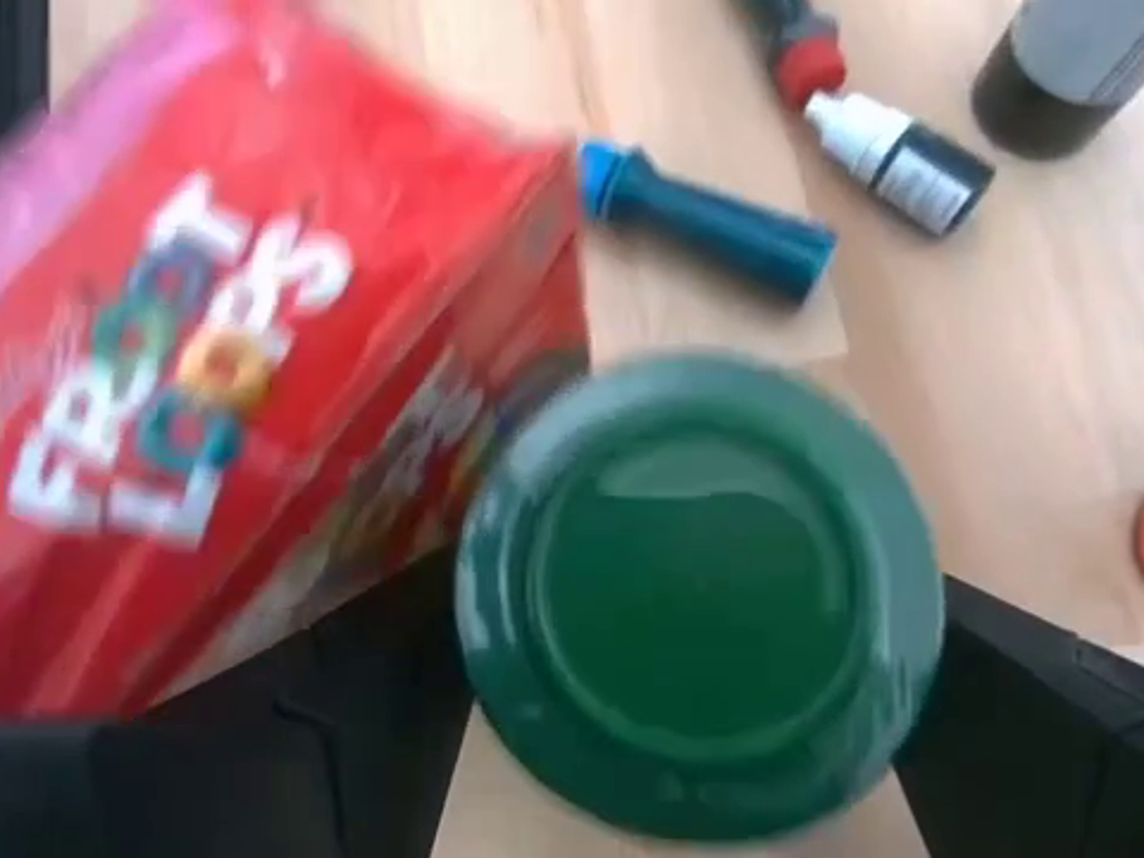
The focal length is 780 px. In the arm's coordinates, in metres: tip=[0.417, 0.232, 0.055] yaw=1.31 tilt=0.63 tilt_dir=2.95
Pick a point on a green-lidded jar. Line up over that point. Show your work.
Green-lidded jar: pixel (701, 585)
Where the gripper would land: (684, 564)
Error right in the image: about -0.001 m
Error up in the image: about -0.005 m
Image right, in the arm's axes = (cos(yaw), sin(yaw)) = (cos(1.31), sin(1.31)) = (0.258, 0.966)
Image up, in the arm's axes = (-sin(yaw), cos(yaw)) = (-0.966, 0.258)
Move = error right * image right + error up * image up = -0.001 * (0.258, 0.966) + (-0.005) * (-0.966, 0.258) = (0.005, -0.002) m
Target = tip + move = (0.417, 0.232) + (0.005, -0.002) = (0.422, 0.230) m
Distance to move = sqrt(0.005^2 + (-0.002)^2) = 0.005 m
Lined up to begin with (within 0.02 m)? 0.005 < 0.02, so yes
